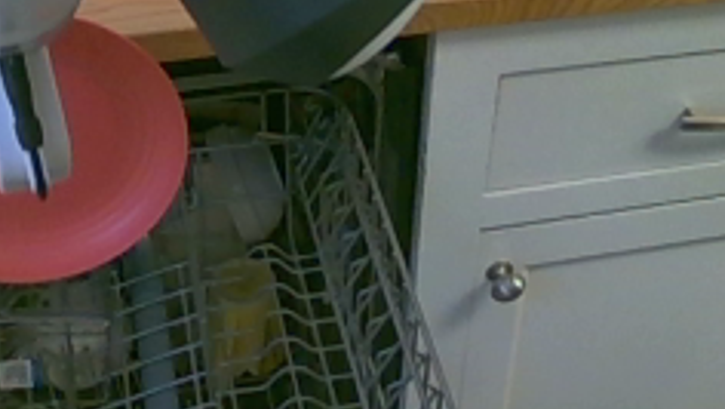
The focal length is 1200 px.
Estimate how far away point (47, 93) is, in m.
0.537
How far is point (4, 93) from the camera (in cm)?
51.8
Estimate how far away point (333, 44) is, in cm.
43.5
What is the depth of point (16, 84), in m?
0.516
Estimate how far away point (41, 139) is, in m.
0.537
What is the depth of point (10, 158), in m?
0.535
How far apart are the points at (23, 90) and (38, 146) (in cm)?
2.5
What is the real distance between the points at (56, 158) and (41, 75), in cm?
3.9
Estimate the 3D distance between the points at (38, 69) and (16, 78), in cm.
2.1
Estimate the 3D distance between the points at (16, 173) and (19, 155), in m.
0.030
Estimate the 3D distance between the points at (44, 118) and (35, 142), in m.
0.021
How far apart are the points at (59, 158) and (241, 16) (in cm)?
15.2
